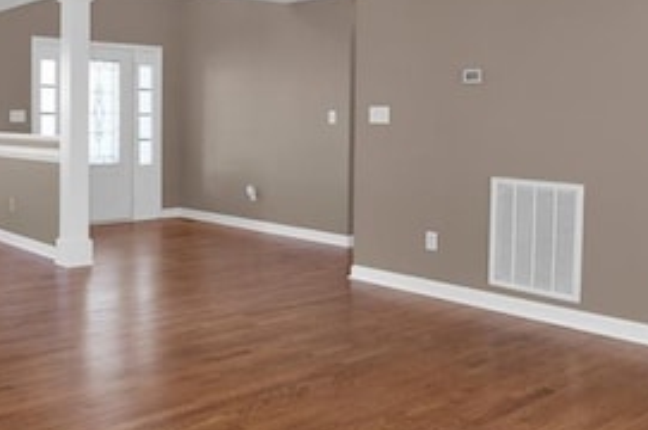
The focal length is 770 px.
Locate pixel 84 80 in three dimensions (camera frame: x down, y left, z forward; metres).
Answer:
(-1.09, 1.94, 5.99)

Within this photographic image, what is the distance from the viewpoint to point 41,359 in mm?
3775

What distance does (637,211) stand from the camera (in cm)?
464

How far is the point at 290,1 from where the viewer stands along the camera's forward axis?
781 centimetres

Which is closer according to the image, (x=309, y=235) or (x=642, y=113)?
(x=642, y=113)

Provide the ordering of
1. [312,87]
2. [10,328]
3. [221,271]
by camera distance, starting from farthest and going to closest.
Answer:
[312,87]
[221,271]
[10,328]

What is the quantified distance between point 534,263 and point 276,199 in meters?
3.74

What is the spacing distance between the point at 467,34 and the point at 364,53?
830 mm

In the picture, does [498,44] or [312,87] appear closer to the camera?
[498,44]

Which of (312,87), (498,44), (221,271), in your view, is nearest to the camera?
(498,44)

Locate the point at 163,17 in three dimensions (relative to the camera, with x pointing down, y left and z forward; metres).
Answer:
(-2.38, 1.92, 8.97)

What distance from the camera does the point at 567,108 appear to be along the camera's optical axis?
4837 millimetres

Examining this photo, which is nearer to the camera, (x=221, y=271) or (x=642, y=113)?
(x=642, y=113)

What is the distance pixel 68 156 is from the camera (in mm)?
6064

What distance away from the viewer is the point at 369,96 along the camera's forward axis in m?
5.78

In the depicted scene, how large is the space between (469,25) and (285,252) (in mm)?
2866

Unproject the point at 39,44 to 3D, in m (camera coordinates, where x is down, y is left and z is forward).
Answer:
(-1.85, 3.09, 7.91)

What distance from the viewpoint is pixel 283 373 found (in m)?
3.79

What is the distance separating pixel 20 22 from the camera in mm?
7647

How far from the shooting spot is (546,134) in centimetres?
494

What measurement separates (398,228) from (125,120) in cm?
432

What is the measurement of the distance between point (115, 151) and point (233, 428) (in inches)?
243

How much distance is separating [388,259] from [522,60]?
5.54ft
